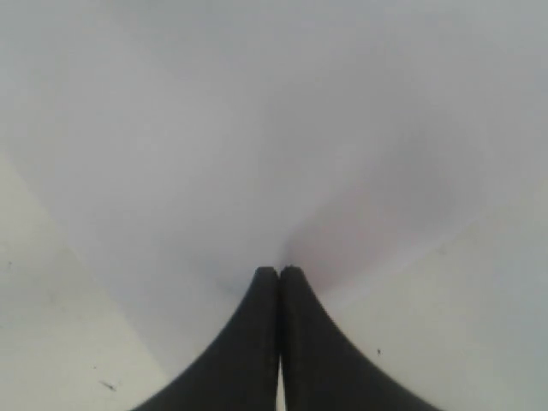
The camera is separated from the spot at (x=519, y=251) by 6.1 inches.
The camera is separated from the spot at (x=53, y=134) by 4.4 inches.
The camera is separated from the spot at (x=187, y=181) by 4.8 inches.
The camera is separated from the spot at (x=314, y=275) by 5.4 inches.
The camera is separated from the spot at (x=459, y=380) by 6.1 inches.
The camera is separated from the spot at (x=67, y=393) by 4.8 inches.
